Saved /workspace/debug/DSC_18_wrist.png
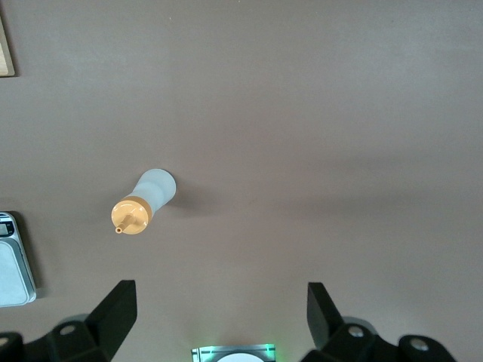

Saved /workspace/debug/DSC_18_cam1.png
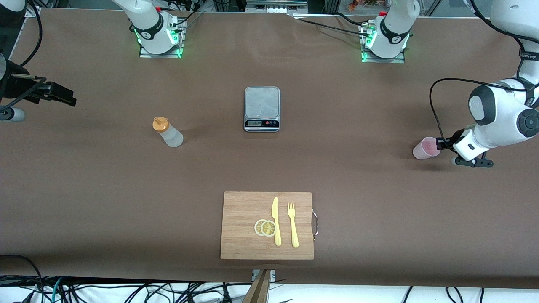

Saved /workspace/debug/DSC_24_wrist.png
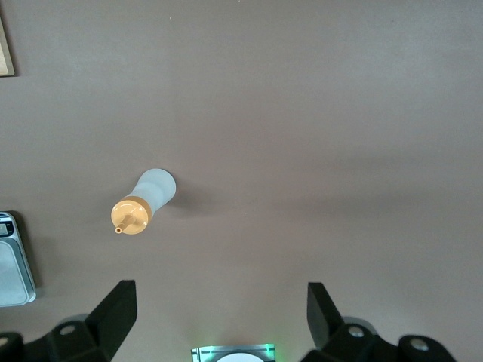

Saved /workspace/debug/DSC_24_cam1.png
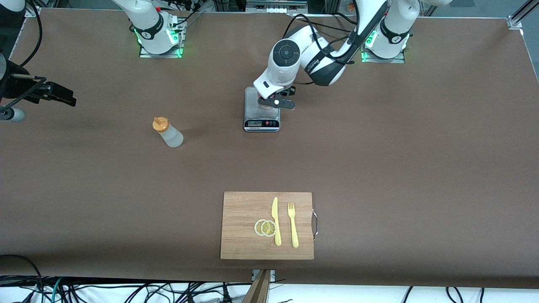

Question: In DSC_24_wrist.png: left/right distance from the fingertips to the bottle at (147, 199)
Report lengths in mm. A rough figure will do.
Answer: 129 to the left

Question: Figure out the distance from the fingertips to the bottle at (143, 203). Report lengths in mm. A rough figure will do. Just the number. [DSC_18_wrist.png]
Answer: 285

